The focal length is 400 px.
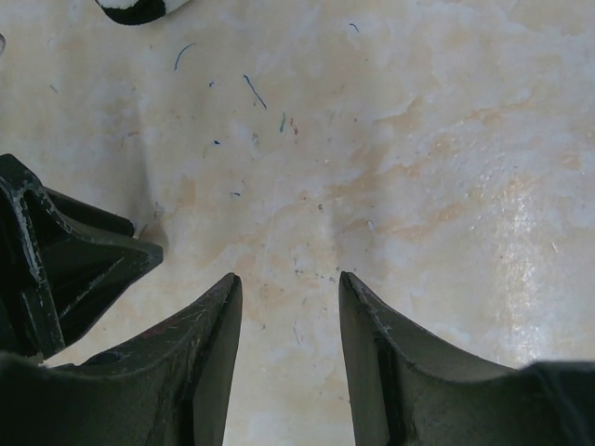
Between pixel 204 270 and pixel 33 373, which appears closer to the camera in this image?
pixel 33 373

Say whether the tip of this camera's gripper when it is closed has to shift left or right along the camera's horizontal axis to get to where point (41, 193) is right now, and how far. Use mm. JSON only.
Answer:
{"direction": "left", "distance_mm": 96}

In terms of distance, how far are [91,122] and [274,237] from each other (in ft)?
0.498

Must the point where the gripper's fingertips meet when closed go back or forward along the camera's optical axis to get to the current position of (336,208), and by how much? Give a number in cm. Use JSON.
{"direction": "forward", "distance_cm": 8.3}

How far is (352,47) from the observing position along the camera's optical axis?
0.219 m

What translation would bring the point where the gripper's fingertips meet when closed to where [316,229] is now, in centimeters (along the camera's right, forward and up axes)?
(1.4, 8.7, 1.8)

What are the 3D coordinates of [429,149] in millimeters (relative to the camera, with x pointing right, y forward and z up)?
(71, 213, 39)

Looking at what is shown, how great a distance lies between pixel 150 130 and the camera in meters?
0.262

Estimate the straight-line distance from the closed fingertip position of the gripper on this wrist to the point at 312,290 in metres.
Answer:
0.095

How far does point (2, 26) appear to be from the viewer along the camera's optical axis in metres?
0.288

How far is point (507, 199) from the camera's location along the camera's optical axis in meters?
0.205

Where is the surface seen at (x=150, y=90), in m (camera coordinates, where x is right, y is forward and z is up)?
(-0.095, 0.259, 0.085)

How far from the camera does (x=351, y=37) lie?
0.718ft

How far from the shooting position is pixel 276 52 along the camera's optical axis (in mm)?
232

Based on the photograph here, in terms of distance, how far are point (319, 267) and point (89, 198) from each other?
170 millimetres

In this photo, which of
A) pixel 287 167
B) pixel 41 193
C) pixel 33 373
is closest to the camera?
pixel 33 373

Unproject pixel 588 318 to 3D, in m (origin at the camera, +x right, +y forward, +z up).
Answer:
(0.147, 0.199, -0.048)

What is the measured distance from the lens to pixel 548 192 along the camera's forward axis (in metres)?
0.199

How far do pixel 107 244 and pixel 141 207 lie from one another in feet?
0.224

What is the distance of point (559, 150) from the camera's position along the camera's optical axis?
0.196m

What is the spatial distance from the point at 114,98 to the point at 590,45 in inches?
10.71

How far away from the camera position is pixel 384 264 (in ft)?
0.745

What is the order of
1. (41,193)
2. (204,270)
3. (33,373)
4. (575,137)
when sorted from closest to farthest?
1. (33,373)
2. (41,193)
3. (575,137)
4. (204,270)

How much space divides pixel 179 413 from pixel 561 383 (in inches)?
2.32

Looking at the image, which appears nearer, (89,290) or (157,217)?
(89,290)

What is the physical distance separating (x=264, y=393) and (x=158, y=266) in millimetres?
109

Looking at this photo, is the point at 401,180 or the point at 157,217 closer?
the point at 401,180
